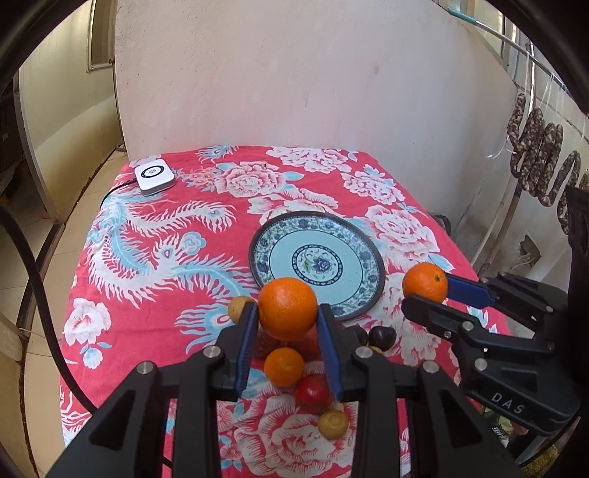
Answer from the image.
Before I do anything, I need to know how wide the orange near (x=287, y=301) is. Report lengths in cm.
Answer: 3.0 cm
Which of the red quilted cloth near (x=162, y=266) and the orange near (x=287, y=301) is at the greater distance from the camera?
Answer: the red quilted cloth
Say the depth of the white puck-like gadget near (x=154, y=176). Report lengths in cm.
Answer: 30.6 cm
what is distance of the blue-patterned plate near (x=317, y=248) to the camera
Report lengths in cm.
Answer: 26.0 cm
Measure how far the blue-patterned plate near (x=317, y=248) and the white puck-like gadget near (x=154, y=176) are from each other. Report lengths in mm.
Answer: 278 mm
